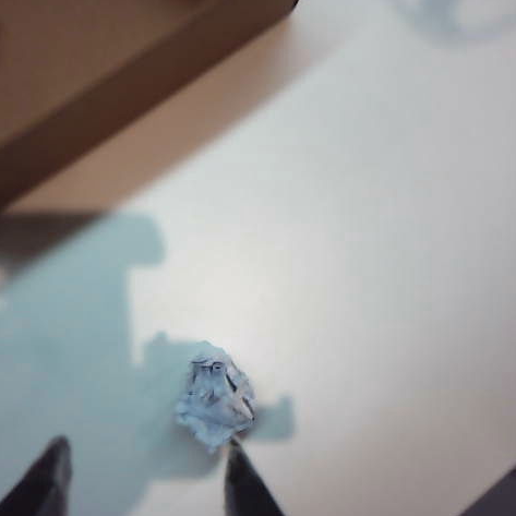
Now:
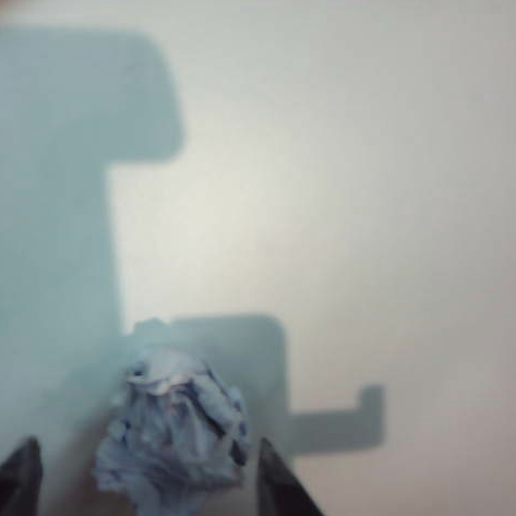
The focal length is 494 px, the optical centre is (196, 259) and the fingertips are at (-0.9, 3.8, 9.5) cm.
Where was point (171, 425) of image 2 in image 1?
[213, 383]
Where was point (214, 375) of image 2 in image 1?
[234, 363]
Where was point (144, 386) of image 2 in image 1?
[200, 362]
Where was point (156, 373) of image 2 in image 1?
[206, 356]
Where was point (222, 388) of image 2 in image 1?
[237, 370]
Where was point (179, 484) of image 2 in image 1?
[218, 423]
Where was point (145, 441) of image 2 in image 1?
[201, 396]
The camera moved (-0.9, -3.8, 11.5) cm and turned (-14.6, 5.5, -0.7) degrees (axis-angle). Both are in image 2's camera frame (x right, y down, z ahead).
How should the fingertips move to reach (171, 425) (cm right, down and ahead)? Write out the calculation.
Same point in image 1: (213, 383)
Lens distortion: small
With the camera's turn undone = (213, 383) rotated by (14.6, -5.5, 0.7) degrees = (165, 255)
Disparity in y = 255 - 425 = -170 px
Pixels from centre = 255 - 259 = -4 px
Depth = (focal length * move down - pixels from centre * move ahead) / disparity = (494 * (-3.8) - (-4) * 11.5) / (-170) = (-1877.2 - (-46)) / (-170) = -1831.2 / (-170) = 10.8 cm
Right of the camera = (x - centre x) * depth / focal length = (171 - 196) * 10.8 / 494 = -0.5 cm
Down from the camera = (y - centre y) * depth / focal length = (425 - 259) * 10.8 / 494 = 3.6 cm
From the fingertips = (right, down, depth) - fingertips = (-0.5, 3.6, 10.8) - (-0.9, 3.8, 9.5) = (0.4, -0.2, 1.3) cm
Would the fingertips close on that exact spot? maybe
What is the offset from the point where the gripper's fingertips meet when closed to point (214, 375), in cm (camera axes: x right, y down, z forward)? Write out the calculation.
Same point in image 1: (234, 363)
Lens distortion: small
With the camera's turn undone = (234, 363) rotated by (14.6, -5.5, 0.7) degrees = (185, 236)
Disparity in y = 236 - 375 = -139 px
Pixels from centre = 236 - 259 = -23 px
Depth = (focal length * move down - pixels from centre * move ahead) / disparity = (494 * (-3.8) - (-23) * 11.5) / (-139) = (-1877.2 - (-264.5)) / (-139) = -1612.7 / (-139) = 11.6 cm
Right of the camera = (x - centre x) * depth / focal length = (214 - 196) * 11.6 / 494 = 0.4 cm
Down from the camera = (y - centre y) * depth / focal length = (375 - 259) * 11.6 / 494 = 2.7 cm
From the fingertips = (right, down, depth) - fingertips = (0.4, 2.7, 11.6) - (-0.9, 3.8, 9.5) = (1.3, -1.1, 2.1) cm
Would the fingertips close on that exact spot? no
